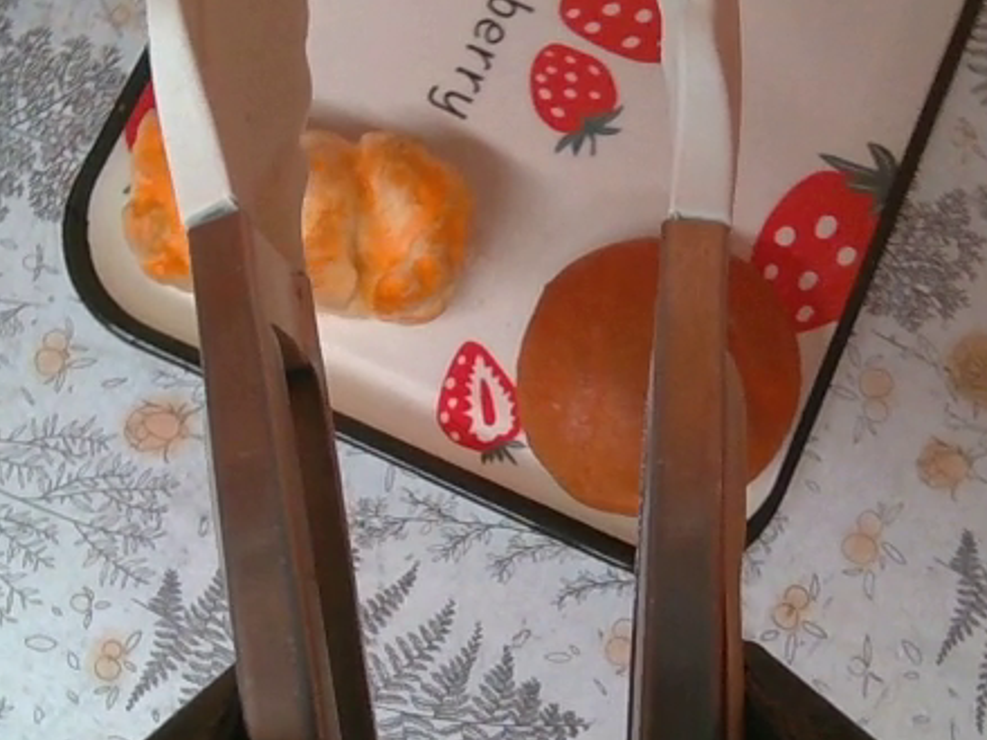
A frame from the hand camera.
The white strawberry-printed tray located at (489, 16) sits 11 in from the gripper's fingertips.
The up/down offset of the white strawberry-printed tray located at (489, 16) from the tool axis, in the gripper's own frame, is 2 in up.
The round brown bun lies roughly 7 in from the fingertips.
